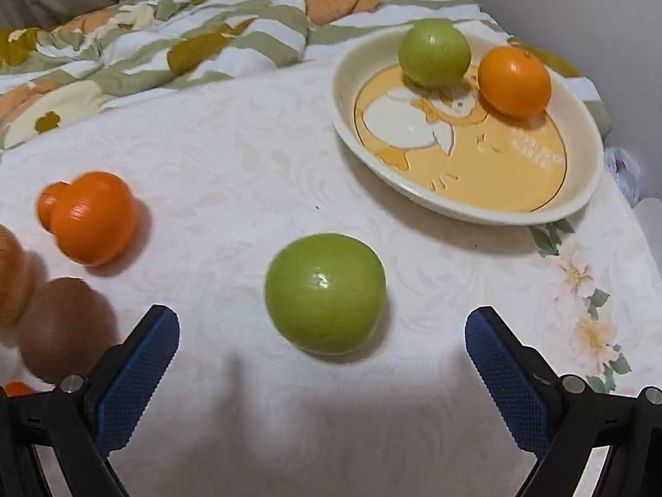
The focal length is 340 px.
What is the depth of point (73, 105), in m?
0.555
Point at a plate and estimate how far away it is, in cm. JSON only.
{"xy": [581, 190], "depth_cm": 15.6}
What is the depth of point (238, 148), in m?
0.227
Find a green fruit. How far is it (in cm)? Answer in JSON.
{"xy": [325, 294], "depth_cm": 12.2}
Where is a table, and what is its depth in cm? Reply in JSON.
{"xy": [229, 146], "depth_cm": 22.9}
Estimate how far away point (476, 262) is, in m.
0.172
